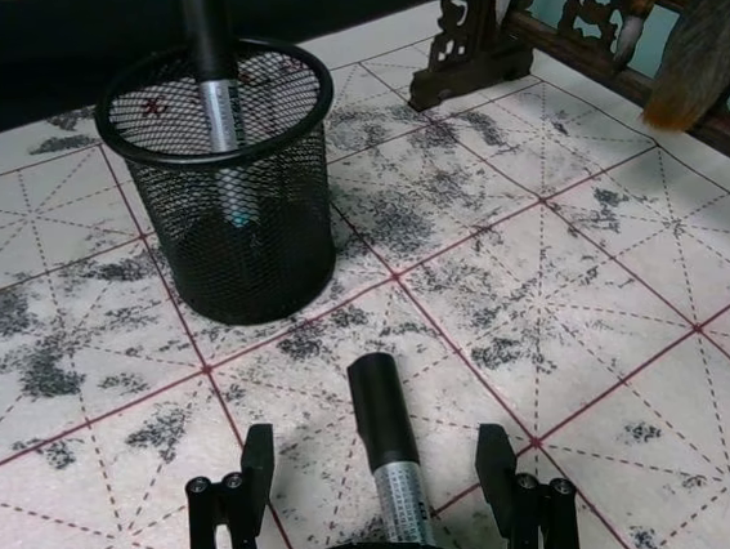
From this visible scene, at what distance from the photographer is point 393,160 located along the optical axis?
1.054ft

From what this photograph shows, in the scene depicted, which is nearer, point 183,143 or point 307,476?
point 307,476

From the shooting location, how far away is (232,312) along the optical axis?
23.3 centimetres

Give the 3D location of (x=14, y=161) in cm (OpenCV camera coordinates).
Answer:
(-22.7, -7.3, 32.1)

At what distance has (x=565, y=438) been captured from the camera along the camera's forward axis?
0.670 ft

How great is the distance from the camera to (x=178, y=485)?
0.191 meters

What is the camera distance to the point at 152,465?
196 mm

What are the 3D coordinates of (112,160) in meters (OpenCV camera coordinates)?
(-0.163, -0.074, 0.323)

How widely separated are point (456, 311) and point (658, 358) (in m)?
0.091

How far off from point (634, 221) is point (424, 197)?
0.117 metres

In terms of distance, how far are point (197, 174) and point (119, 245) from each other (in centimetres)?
12.6

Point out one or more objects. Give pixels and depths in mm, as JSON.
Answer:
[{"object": "pen holder", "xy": [220, 187], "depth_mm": 179}]

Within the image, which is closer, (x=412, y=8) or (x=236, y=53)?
(x=236, y=53)

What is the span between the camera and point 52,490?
0.188 meters

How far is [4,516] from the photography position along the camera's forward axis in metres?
0.182

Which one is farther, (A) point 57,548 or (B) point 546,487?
(A) point 57,548

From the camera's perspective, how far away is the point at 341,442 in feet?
0.667

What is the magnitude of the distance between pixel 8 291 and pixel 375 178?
0.681 ft
